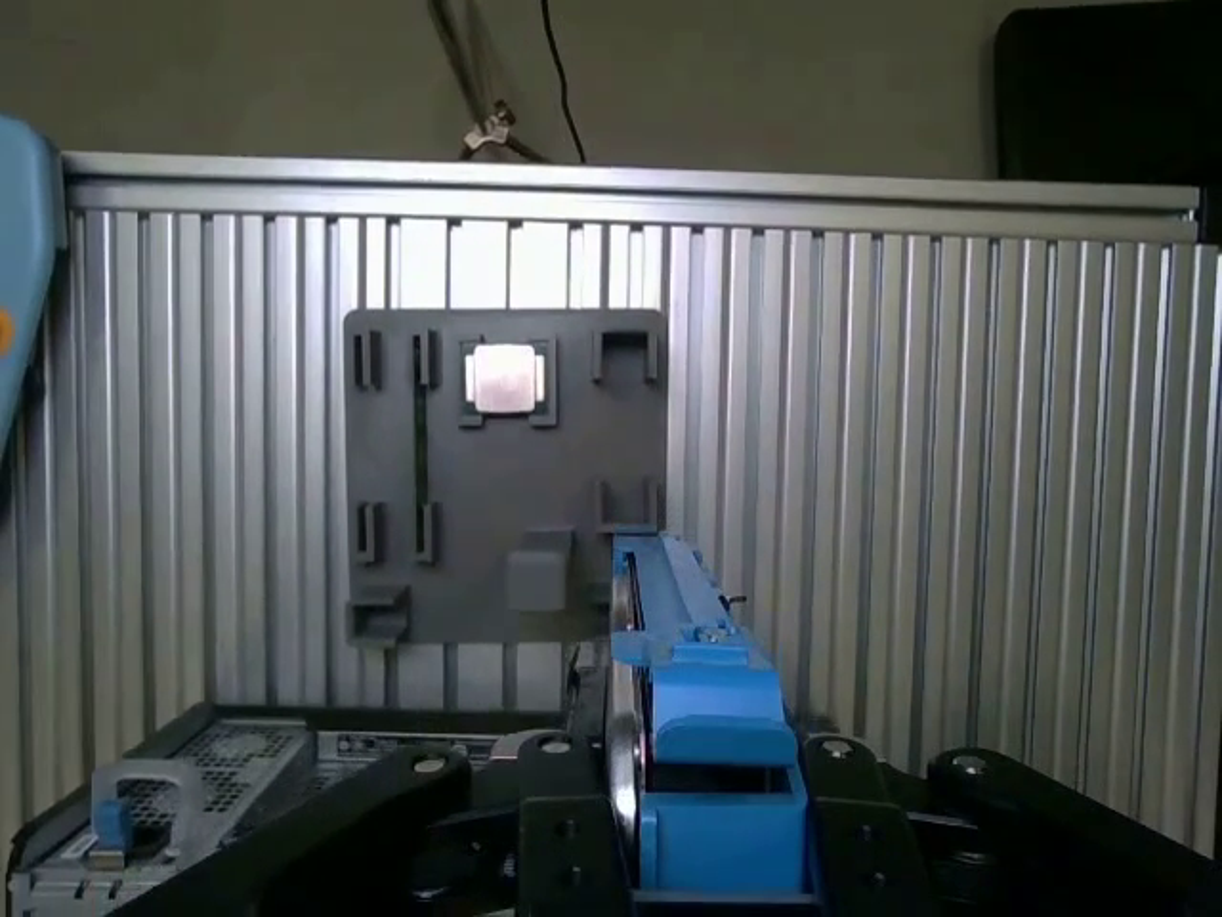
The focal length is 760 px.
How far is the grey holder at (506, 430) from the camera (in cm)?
49.1
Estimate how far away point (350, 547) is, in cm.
46.9
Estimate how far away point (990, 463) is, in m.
0.51
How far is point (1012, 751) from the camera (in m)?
0.52
